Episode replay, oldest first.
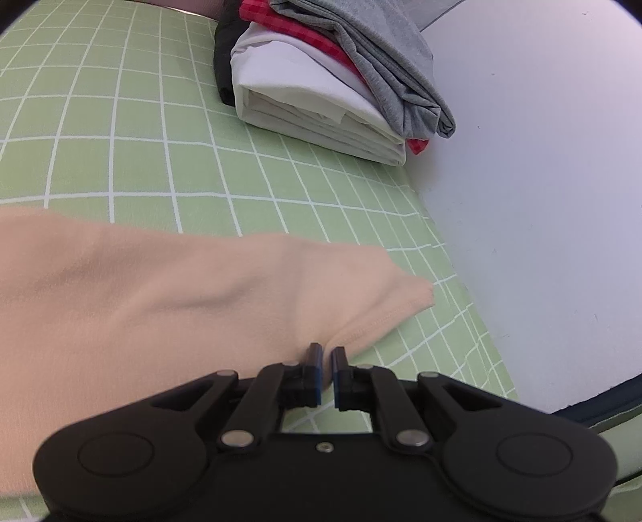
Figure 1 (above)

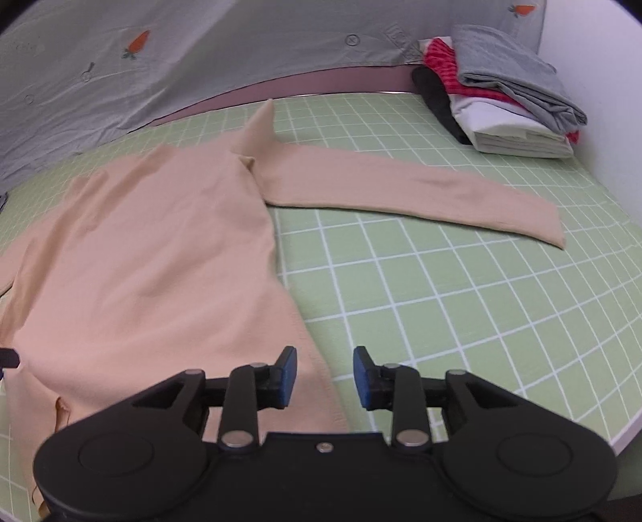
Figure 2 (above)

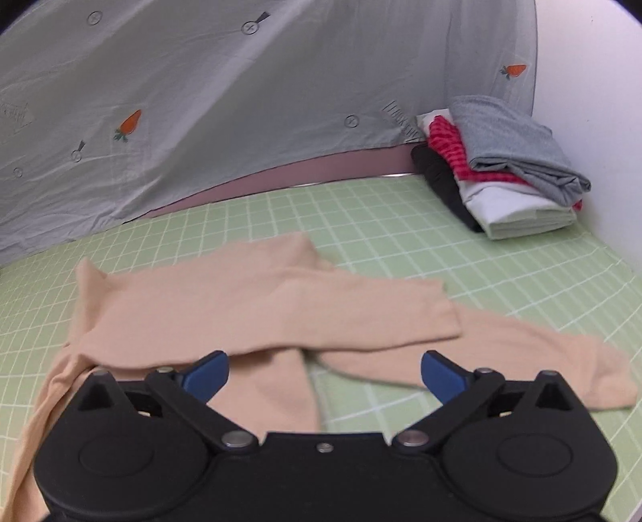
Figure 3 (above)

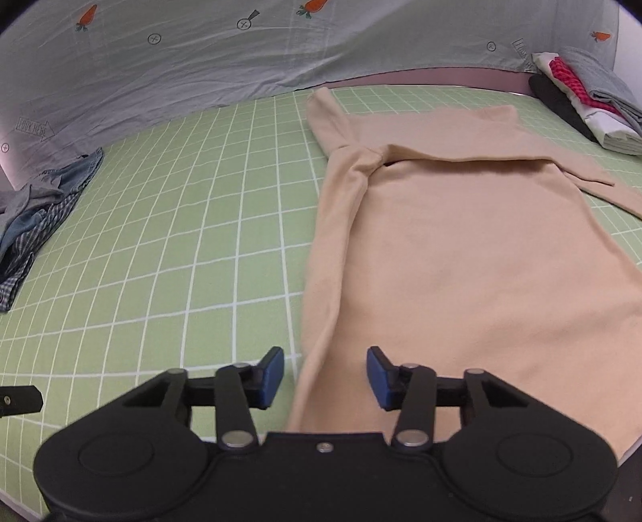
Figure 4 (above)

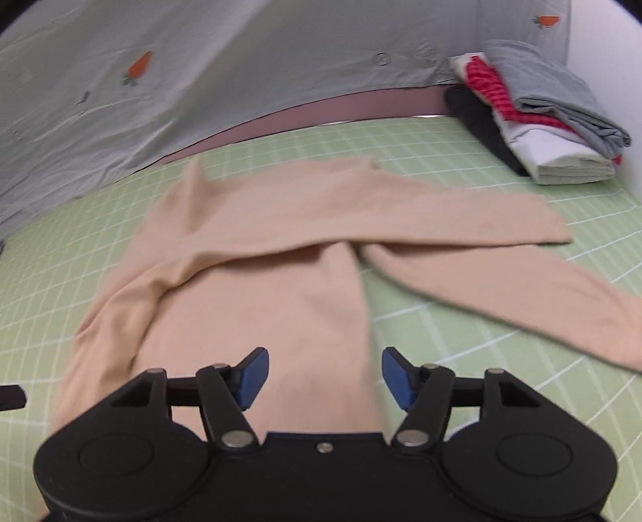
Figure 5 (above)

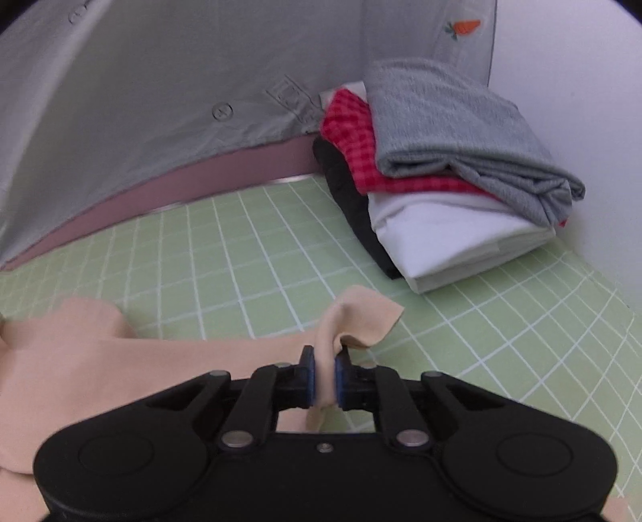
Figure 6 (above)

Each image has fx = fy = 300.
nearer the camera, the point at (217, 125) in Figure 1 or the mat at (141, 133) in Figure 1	The mat at (141, 133) in Figure 1.
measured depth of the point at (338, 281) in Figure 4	0.180 meters.
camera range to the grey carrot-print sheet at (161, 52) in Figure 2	0.379 meters.
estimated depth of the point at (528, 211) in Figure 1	0.316 meters.
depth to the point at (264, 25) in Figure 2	0.407 meters.
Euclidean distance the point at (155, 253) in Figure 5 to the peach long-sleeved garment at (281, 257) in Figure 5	0.134 meters.
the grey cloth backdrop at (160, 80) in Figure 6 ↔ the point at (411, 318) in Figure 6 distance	0.410 meters.
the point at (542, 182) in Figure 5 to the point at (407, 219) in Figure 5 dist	0.234 meters.
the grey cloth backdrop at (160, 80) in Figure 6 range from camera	0.281 meters.
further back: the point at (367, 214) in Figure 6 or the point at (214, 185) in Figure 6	The point at (214, 185) in Figure 6.
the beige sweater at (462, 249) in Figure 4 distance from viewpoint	0.214 meters.
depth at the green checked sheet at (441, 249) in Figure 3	0.382 meters.
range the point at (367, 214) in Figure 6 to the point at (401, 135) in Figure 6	0.093 meters.
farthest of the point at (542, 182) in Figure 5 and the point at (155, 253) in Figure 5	The point at (542, 182) in Figure 5.
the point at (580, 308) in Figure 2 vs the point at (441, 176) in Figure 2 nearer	The point at (580, 308) in Figure 2.
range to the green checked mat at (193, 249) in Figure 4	0.244 meters.
